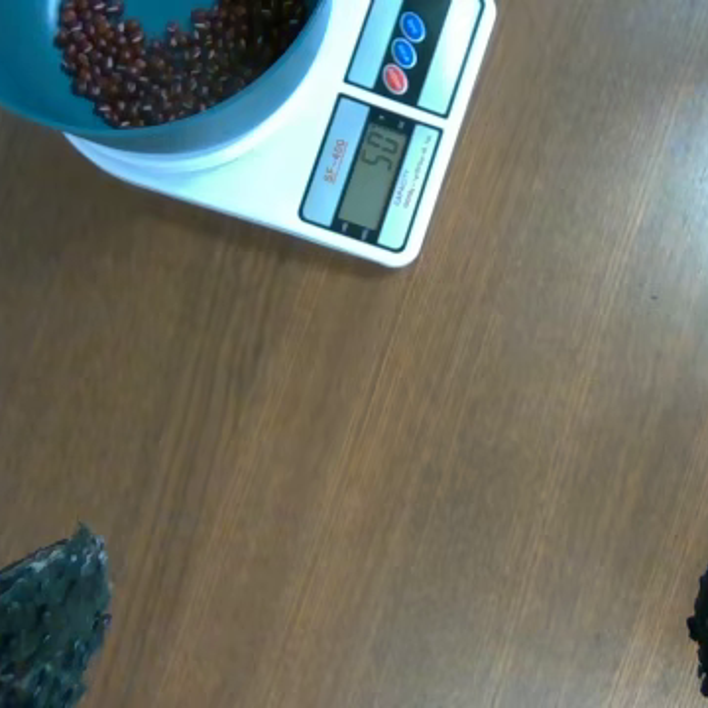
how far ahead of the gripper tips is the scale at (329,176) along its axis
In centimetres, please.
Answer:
I'd say 25.6 centimetres.
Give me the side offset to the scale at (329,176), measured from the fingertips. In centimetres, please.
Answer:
Roughly 4.2 centimetres to the left.
